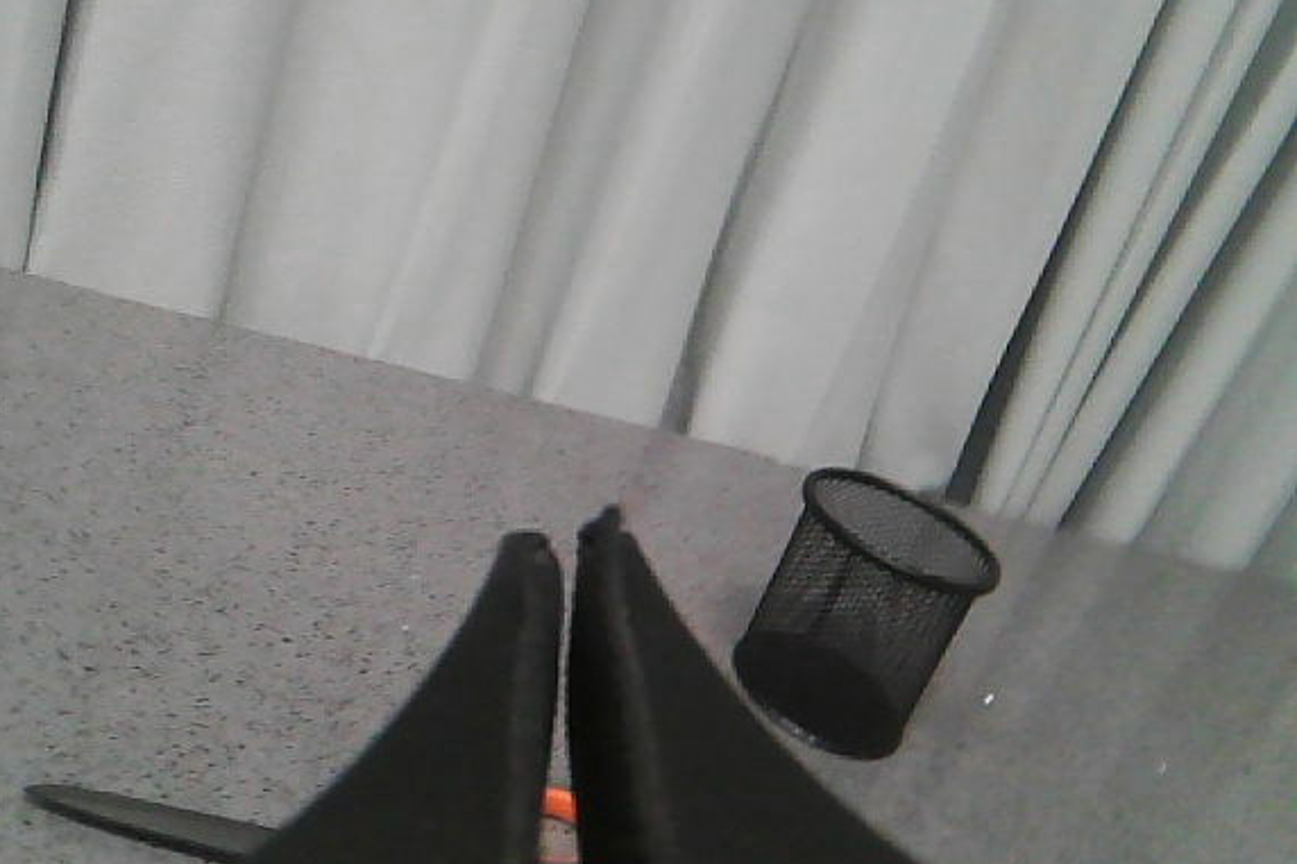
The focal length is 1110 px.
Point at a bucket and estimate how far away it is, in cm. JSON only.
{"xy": [867, 608], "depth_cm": 46.8}
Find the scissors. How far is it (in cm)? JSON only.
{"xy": [143, 824], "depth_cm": 32.9}
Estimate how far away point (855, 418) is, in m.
0.780
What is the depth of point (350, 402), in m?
0.627
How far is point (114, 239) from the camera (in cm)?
62.5
